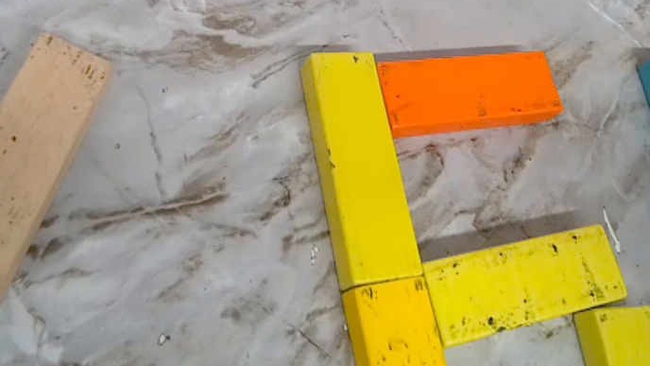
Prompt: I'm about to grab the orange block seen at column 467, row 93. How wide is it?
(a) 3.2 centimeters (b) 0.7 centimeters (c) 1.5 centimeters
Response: a

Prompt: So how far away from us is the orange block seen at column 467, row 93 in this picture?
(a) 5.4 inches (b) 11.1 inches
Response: b

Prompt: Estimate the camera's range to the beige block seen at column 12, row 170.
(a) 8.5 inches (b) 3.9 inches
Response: a

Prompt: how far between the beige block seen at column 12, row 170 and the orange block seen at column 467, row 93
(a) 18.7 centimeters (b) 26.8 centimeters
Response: a

